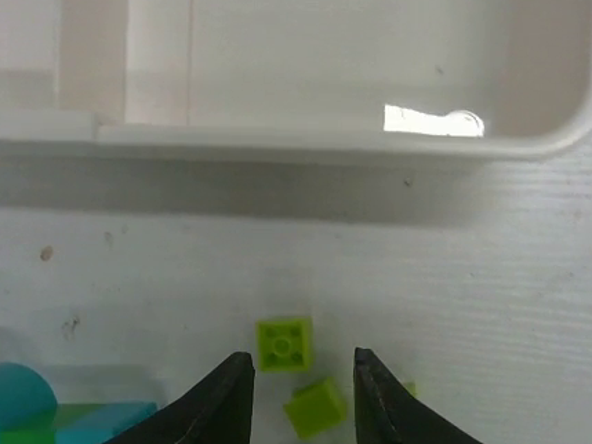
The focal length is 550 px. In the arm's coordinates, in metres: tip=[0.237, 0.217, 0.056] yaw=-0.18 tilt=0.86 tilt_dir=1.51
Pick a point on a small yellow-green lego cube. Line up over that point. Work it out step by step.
Small yellow-green lego cube: pixel (286, 337)
Going straight down, the gripper lands at: (316, 350)
Error right in the image ≈ -0.009 m
Error up in the image ≈ 0.004 m
Image right, in the arm's axes = (cos(yaw), sin(yaw)) = (cos(-0.18), sin(-0.18)) = (0.984, -0.179)
Image up, in the arm's axes = (-sin(yaw), cos(yaw)) = (0.179, 0.984)
Move = error right × image right + error up × image up = -0.009 × (0.984, -0.179) + 0.004 × (0.179, 0.984) = (-0.008, 0.006) m
Goal = tip + move = (0.237, 0.217) + (-0.008, 0.006) = (0.229, 0.223) m
Length of the move = √((-0.008)² + 0.006²) = 0.010 m
Lined up to begin with (within 0.02 m)? 0.010 < 0.02, so yes
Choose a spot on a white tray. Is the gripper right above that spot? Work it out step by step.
White tray: pixel (338, 59)
Going straight down, the gripper lands at: (316, 350)
Error right in the image ≈ 0.008 m
Error up in the image ≈ 0.093 m
Image right, in the arm's axes = (cos(yaw), sin(yaw)) = (cos(-0.18), sin(-0.18)) = (0.984, -0.179)
Image up, in the arm's axes = (-sin(yaw), cos(yaw)) = (0.179, 0.984)
Move = error right × image right + error up × image up = 0.008 × (0.984, -0.179) + 0.093 × (0.179, 0.984) = (0.025, 0.090) m
Goal = tip + move = (0.237, 0.217) + (0.025, 0.090) = (0.262, 0.307) m
Length of the move = √(0.025² + 0.090²) = 0.093 m
Lined up (within 0.02 m)? 0.093 ≥ 0.02, so no
